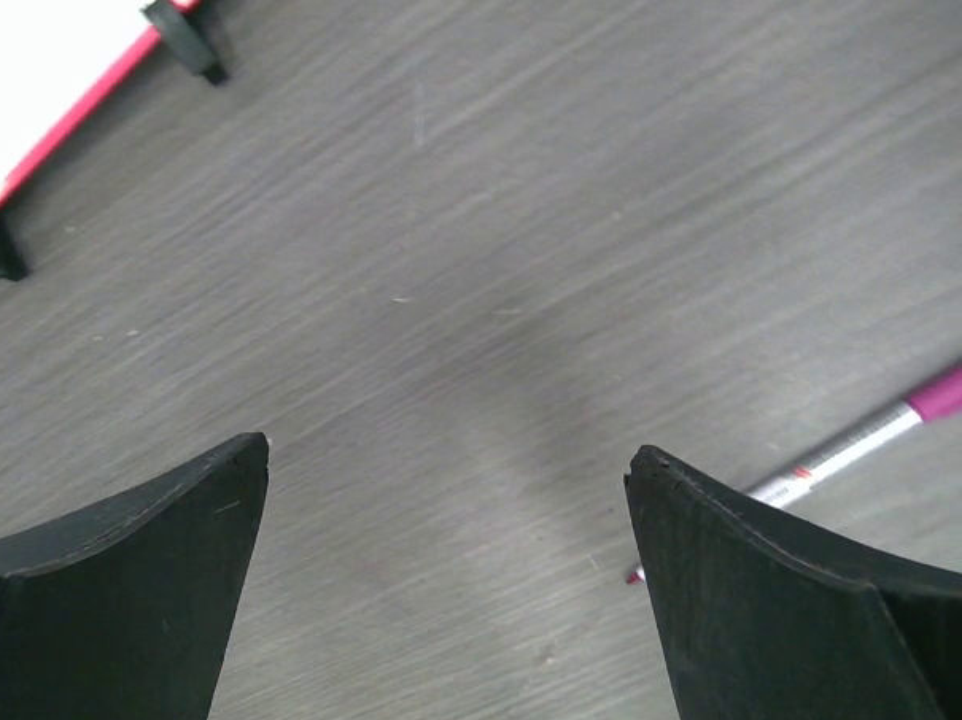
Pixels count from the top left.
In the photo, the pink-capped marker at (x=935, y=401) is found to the right of the gripper.
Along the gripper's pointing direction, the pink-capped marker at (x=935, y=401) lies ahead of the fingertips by 2.3 inches.
